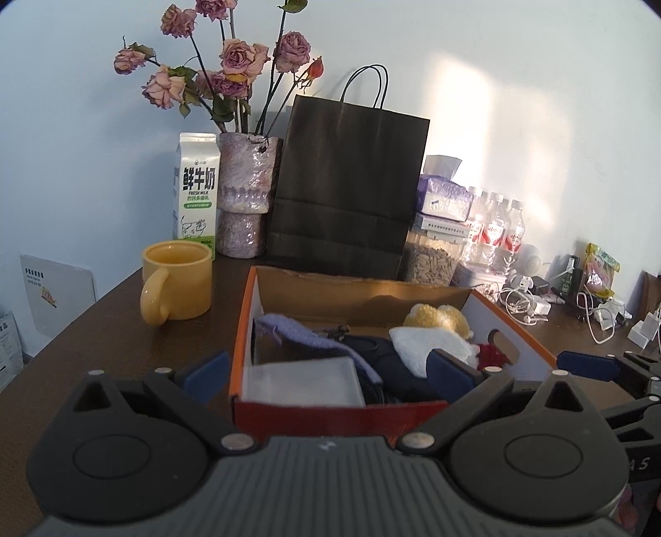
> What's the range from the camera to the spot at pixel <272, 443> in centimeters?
5.8 centimetres.
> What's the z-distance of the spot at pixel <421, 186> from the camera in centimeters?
52.9 centimetres.
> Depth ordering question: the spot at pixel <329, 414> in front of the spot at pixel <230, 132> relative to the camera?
Yes.
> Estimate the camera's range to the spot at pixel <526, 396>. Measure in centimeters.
7.8 centimetres.
